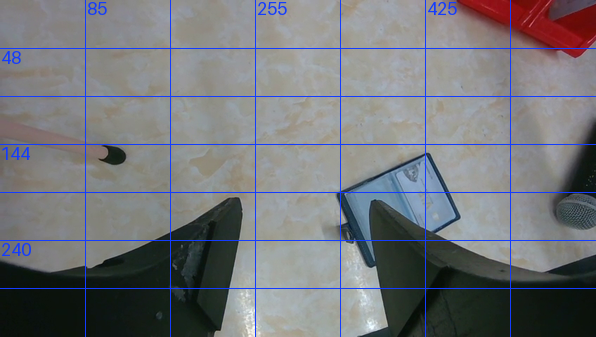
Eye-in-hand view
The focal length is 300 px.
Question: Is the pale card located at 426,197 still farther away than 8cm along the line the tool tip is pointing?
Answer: Yes

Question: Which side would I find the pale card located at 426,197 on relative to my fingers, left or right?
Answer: Right

